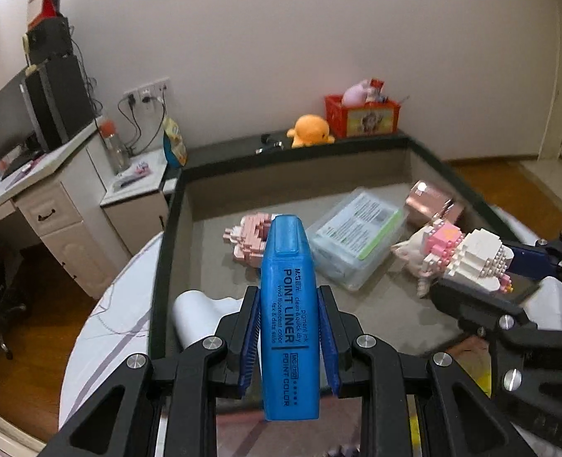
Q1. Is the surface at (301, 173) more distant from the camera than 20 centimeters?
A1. yes

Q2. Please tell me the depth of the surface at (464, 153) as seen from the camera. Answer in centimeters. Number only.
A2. 155

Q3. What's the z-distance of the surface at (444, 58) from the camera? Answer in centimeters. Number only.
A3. 105

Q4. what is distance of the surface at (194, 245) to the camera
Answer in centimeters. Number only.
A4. 24

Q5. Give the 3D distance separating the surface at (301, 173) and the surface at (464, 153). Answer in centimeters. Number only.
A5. 196

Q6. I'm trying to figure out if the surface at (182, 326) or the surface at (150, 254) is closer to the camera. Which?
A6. surface at (182, 326)

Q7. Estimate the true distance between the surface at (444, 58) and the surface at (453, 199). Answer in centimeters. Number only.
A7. 156

